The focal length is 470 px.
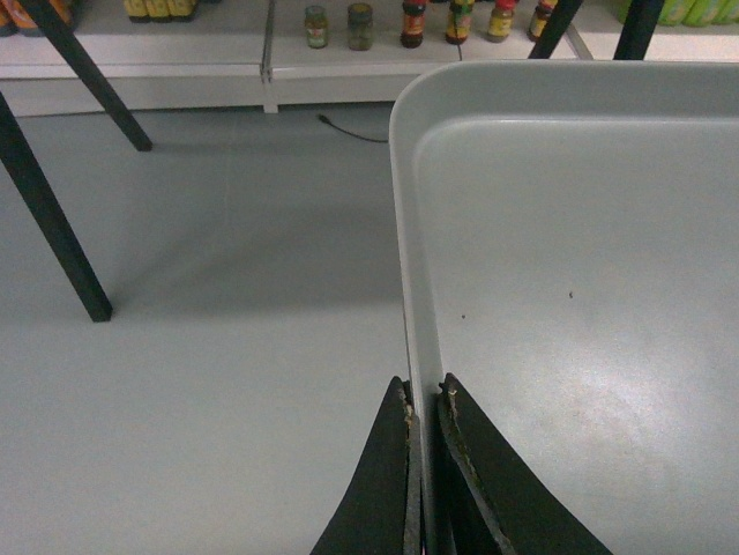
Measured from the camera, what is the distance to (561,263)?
0.408ft

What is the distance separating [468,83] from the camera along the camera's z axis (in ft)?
0.481

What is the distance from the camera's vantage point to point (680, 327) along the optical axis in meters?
0.119

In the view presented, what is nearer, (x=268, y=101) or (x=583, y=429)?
(x=583, y=429)

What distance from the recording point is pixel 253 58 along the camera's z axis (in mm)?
1308

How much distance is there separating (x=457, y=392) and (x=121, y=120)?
4.511 feet

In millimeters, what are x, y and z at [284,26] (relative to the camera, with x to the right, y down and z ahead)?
(-277, -791, 1418)

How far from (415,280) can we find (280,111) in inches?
57.59

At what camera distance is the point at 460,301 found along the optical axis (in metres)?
0.118

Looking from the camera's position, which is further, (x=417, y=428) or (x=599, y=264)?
(x=599, y=264)

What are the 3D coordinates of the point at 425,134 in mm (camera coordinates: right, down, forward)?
(16, -48, 150)

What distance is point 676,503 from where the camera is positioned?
0.330 feet

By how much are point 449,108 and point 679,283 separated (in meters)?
0.085

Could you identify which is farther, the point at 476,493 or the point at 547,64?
the point at 547,64

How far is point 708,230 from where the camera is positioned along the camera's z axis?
134 millimetres

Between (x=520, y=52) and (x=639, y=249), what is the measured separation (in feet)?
4.746

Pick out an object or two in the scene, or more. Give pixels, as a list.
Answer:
- grey floor [209,348]

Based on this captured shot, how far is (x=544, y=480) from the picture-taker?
0.097 metres
